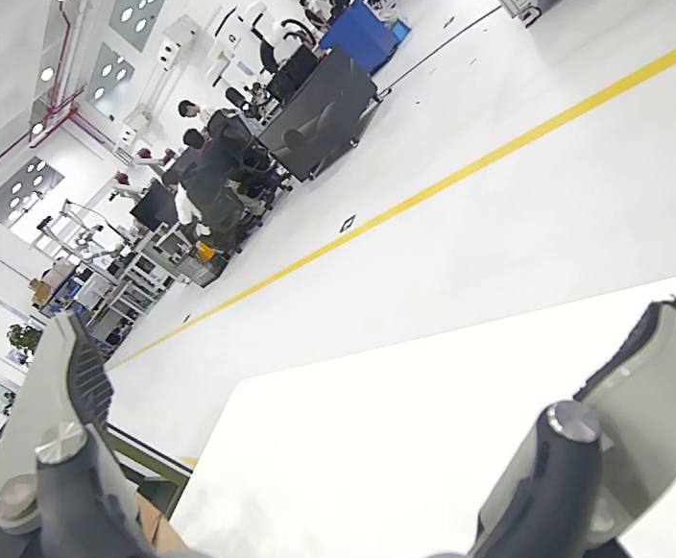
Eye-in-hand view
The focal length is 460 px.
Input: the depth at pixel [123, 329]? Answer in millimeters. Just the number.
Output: 5458
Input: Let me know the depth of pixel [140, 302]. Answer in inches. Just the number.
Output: 219.5
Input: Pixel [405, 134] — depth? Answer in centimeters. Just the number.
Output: 305.1
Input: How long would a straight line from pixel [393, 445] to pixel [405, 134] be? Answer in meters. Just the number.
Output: 2.844
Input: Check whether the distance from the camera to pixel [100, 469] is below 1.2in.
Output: no
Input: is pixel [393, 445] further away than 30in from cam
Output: no
